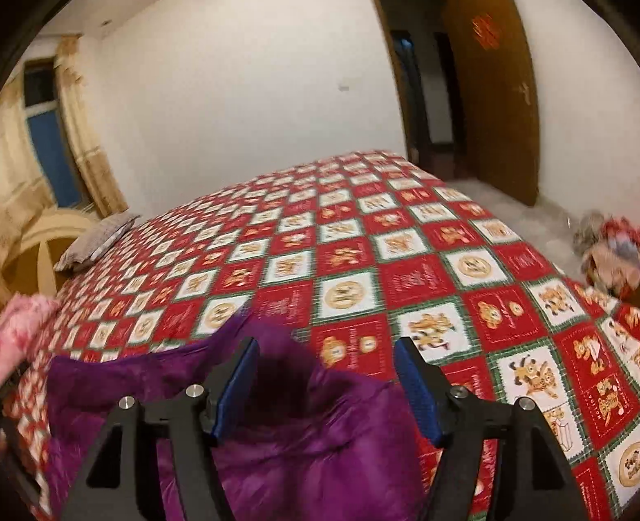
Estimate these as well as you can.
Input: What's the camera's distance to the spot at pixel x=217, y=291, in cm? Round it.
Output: The camera is 42 cm from the spot at pixel x=217, y=291.
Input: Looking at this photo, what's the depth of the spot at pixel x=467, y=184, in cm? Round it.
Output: Around 213 cm.
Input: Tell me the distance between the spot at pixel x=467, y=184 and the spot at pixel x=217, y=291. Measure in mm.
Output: Straight line: 2521 mm.
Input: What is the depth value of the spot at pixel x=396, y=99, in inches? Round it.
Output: Roughly 69 in from the viewpoint.
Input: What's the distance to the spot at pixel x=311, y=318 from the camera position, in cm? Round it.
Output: That's 32 cm.
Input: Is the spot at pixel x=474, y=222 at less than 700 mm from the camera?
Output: yes
